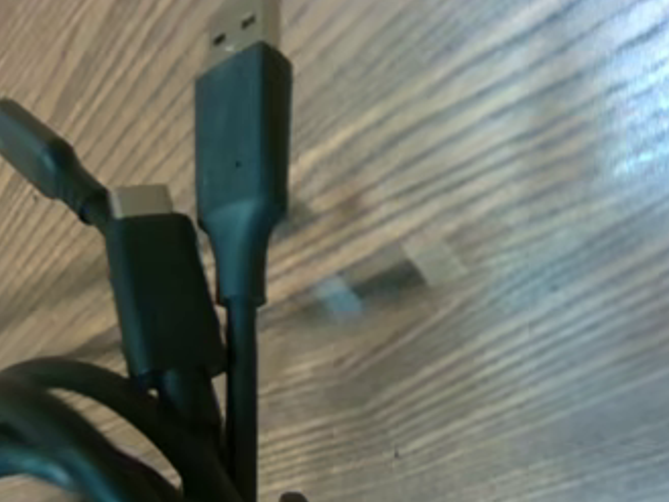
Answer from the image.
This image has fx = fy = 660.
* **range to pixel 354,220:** 24.2 cm.
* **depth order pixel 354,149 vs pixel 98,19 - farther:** Pixel 98,19.
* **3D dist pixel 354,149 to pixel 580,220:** 7.8 cm.
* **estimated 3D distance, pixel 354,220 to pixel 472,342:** 5.9 cm.
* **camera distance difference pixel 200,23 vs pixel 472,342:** 4.0 cm.
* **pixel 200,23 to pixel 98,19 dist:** 6.2 cm.
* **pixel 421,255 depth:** 23.0 cm.
